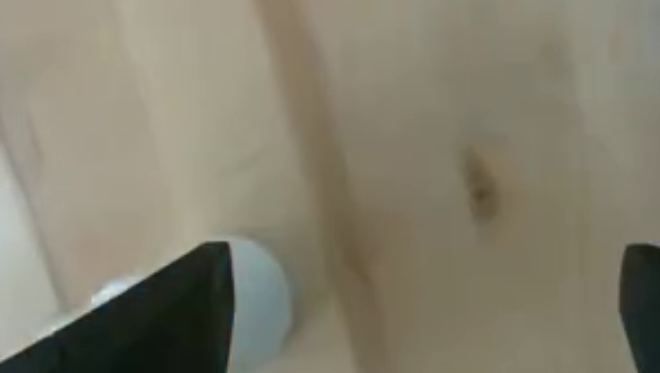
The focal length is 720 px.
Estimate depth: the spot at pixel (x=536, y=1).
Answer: It's roughly 18.7 cm from the lens.
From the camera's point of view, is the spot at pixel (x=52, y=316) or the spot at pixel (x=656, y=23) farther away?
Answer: The spot at pixel (x=52, y=316) is further.
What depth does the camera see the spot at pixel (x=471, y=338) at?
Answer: Roughly 20.8 cm from the viewpoint.
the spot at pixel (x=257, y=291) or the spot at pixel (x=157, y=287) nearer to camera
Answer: The spot at pixel (x=157, y=287) is closer.
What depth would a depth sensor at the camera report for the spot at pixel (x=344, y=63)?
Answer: I'd say 20.7 cm.
